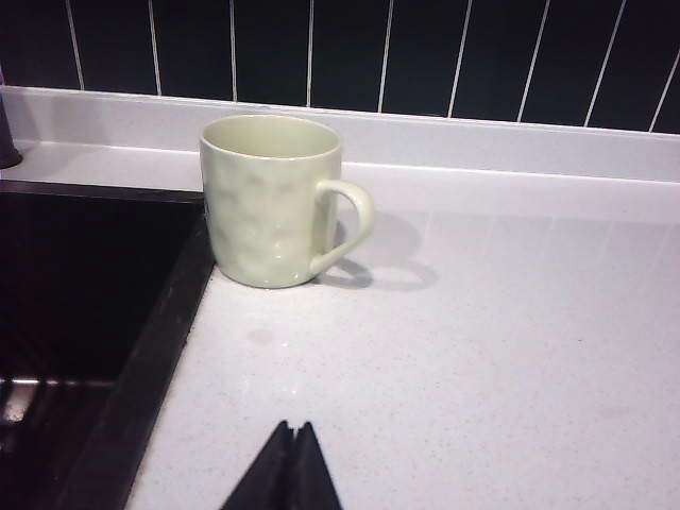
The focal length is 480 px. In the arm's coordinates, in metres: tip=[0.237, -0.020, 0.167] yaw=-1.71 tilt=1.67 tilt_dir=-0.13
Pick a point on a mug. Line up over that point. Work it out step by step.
Mug: at (270, 167)
Where the gripper would land: below the image
Error right in the image ≈ -0.036 m
Error up in the image ≈ 0.192 m
Image right, in the arm's axes = (cos(yaw), sin(yaw)) = (cos(-1.71), sin(-1.71)) = (-0.139, -0.990)
Image up, in the arm's axes = (-sin(yaw), cos(yaw)) = (0.990, -0.139)
Move = error right * image right + error up * image up = -0.036 * (-0.139, -0.990) + 0.192 * (0.990, -0.139) = (0.195, 0.009) m
New position = tip + move = (0.237, -0.020) + (0.195, 0.009) = (0.432, -0.011) m
Length of the move = sqrt(0.195^2 + 0.009^2) = 0.195 m
Already lined up (within 0.02 m)? 0.195 >= 0.02, so no
